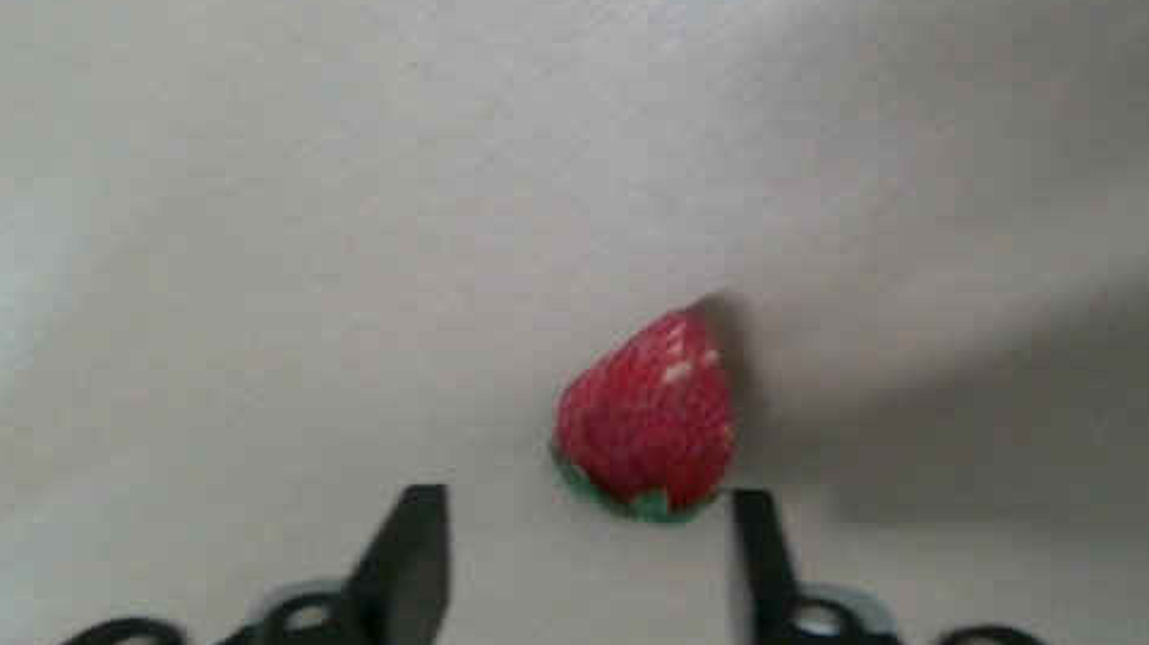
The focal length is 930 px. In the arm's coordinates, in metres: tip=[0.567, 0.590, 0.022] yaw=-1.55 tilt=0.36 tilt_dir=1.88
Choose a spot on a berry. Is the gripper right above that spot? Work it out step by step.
Berry: pixel (648, 418)
Where the gripper would land: (614, 507)
Gap right in the picture ≈ 0.007 m
Gap up in the picture ≈ 0.020 m
Picture right, in the arm's axes = (cos(yaw), sin(yaw)) = (cos(-1.55), sin(-1.55)) = (0.021, -1.000)
Picture up, in the arm's axes = (-sin(yaw), cos(yaw)) = (1.000, 0.021)
Move = gap right · picture right + gap up · picture up = 0.007 · (0.021, -1.000) + 0.020 · (1.000, 0.021) = (0.020, -0.007) m
Target = tip + move = (0.567, 0.590) + (0.020, -0.007) = (0.587, 0.583) m
Distance to move = √(0.020² + (-0.007)²) = 0.021 m
Lined up (within 0.02 m)? 0.021 ≥ 0.02, so no
